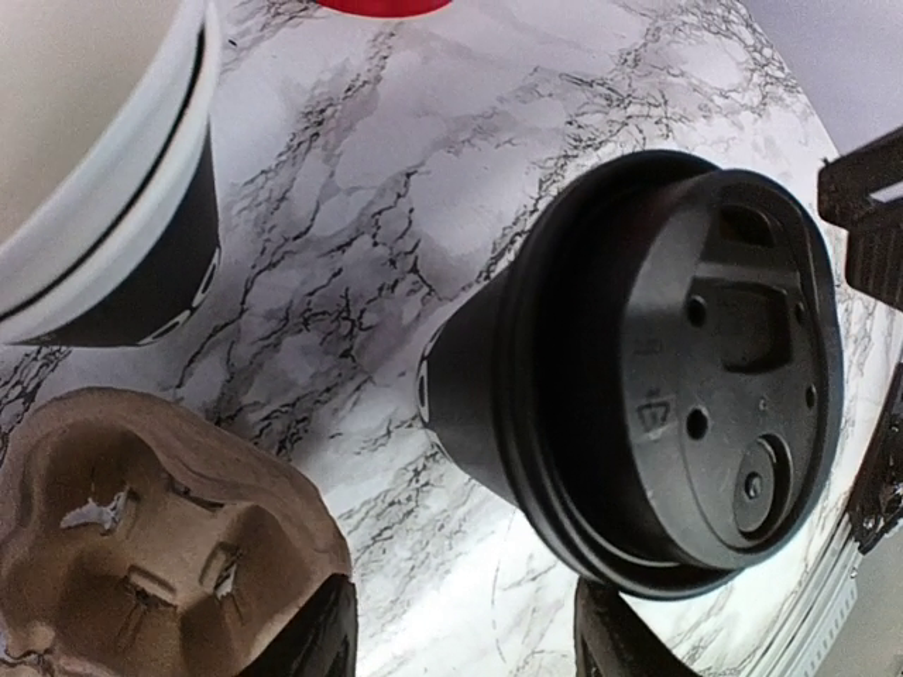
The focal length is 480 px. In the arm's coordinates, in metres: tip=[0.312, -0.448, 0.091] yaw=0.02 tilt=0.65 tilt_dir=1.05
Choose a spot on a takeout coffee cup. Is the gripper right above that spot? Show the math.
Takeout coffee cup: pixel (110, 240)
Spot straight below the gripper: (386, 516)
Error right in the image ≈ -0.062 m
Error up in the image ≈ 0.062 m
Image right, in the arm's axes = (cos(yaw), sin(yaw)) = (cos(0.02), sin(0.02)) = (1.000, 0.020)
Image up, in the arm's axes = (-sin(yaw), cos(yaw)) = (-0.020, 1.000)
Move = error right * image right + error up * image up = -0.062 * (1.000, 0.020) + 0.062 * (-0.020, 1.000) = (-0.063, 0.061) m
Target = tip + move = (0.312, -0.448) + (-0.063, 0.061) = (0.249, -0.387) m
Length of the move = sqrt((-0.063)^2 + 0.061^2) = 0.088 m
Lined up (within 0.02 m)? 0.088 >= 0.02, so no
